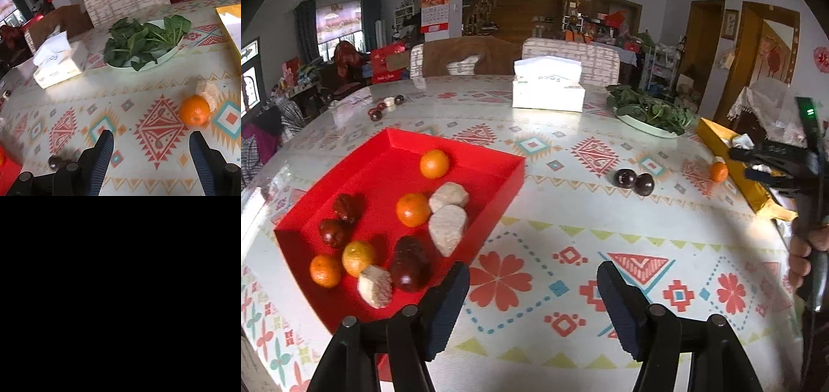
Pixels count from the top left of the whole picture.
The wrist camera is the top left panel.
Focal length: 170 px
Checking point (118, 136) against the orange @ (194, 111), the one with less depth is the orange @ (194, 111).
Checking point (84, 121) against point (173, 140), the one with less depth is point (173, 140).
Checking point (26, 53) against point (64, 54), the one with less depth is point (64, 54).
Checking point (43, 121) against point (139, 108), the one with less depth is point (139, 108).
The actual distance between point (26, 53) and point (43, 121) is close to 134.7 inches.
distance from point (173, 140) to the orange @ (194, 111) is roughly 1.8 inches
